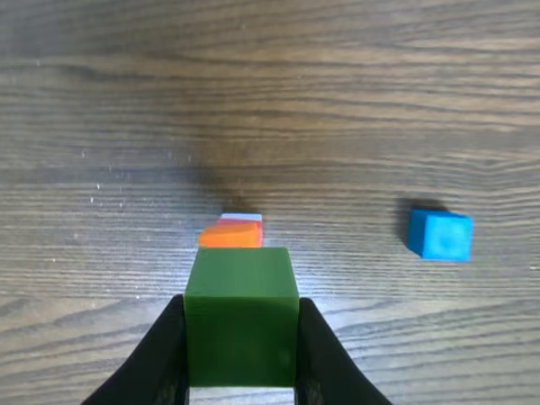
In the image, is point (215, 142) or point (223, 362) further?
point (215, 142)

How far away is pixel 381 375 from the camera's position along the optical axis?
0.839 ft

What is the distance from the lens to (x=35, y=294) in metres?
0.249

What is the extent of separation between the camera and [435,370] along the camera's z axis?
25.6 cm

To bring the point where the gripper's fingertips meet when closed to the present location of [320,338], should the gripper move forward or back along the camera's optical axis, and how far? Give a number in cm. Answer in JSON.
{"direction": "back", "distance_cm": 2.2}

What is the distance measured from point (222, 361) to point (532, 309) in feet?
0.822

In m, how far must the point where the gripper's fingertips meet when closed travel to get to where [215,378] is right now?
0.018

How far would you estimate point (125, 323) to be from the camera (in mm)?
251

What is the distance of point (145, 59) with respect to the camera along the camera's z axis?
0.234 meters

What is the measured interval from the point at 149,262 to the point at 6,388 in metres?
0.150

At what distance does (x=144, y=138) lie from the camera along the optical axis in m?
0.239

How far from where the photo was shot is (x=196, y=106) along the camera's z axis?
0.237 m

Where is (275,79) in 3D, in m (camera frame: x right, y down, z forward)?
(0.003, -0.079, 0.236)

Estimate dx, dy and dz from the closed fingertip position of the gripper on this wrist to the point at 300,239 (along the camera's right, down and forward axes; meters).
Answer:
(0.027, -0.006, 0.149)

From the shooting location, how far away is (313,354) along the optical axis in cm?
6.9

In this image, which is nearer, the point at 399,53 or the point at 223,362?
the point at 223,362

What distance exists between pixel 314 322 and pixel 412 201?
0.602ft

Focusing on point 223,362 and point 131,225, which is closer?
point 223,362

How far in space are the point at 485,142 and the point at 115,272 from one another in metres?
0.258

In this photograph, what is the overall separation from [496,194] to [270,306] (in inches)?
8.57

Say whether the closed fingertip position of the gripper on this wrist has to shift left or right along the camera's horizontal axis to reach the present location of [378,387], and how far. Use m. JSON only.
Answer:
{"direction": "right", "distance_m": 0.024}

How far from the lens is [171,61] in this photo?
234 mm

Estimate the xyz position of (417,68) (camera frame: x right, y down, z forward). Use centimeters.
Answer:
(9.2, -8.4, 23.6)

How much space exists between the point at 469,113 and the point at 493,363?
6.58 inches

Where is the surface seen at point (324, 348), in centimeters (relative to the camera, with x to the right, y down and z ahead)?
(1.0, 2.8, 7.1)
